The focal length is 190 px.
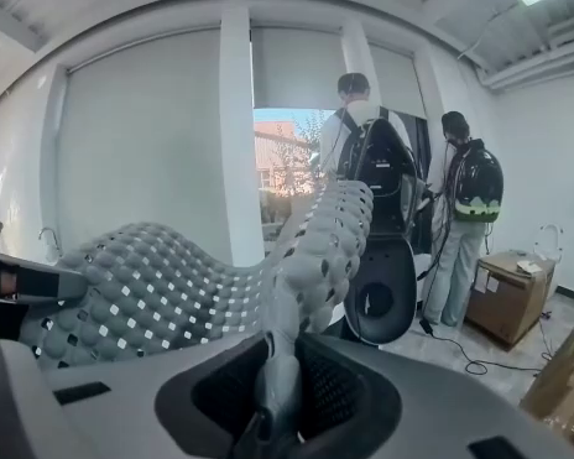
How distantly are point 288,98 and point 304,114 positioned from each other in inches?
6.37

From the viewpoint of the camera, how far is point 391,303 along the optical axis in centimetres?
66.7

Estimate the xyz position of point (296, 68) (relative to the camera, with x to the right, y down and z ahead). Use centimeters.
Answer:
(6.8, -118.8, 114.9)

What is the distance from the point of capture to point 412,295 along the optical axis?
23.62 inches

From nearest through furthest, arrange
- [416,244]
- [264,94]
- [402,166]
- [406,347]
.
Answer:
1. [402,166]
2. [406,347]
3. [264,94]
4. [416,244]

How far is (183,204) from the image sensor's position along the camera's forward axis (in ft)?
3.723

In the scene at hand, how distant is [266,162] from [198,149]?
45.8cm

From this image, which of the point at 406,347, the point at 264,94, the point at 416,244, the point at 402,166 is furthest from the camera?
the point at 416,244

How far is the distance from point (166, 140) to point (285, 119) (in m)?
0.811

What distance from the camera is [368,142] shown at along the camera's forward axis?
2.055 ft

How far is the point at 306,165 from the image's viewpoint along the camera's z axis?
4.133 feet

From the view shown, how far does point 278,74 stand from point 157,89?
34.11 inches

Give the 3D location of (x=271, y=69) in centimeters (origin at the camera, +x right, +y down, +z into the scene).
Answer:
(-10.9, -115.1, 112.3)

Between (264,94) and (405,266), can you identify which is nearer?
(405,266)

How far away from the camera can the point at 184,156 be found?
110.0 centimetres

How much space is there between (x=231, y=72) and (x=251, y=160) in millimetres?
620

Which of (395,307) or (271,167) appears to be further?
(271,167)

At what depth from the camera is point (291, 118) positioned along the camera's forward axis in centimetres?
119.4

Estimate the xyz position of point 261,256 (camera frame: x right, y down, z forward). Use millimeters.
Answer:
(-157, 168, 1138)

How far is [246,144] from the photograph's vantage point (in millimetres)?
1052

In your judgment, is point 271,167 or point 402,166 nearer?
point 402,166

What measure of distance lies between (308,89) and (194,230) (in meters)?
1.276

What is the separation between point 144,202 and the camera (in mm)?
1077
